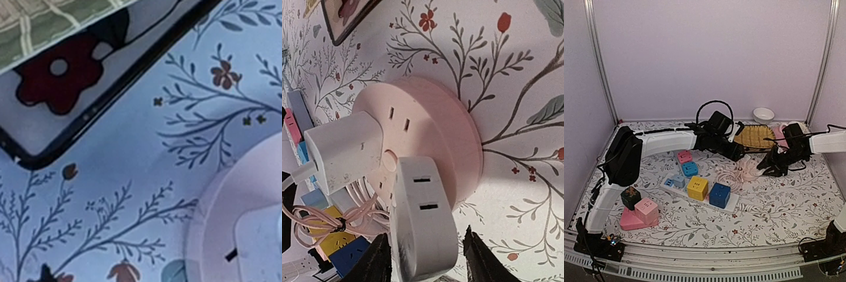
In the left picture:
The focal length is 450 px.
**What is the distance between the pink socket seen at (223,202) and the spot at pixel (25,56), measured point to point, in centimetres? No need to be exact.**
9

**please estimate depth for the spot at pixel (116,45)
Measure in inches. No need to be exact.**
7

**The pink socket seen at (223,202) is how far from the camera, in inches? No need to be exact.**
7

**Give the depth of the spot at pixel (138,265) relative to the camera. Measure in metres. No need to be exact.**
0.18

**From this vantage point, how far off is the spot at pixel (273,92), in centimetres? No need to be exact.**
20

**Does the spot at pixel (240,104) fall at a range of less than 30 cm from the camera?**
Yep.

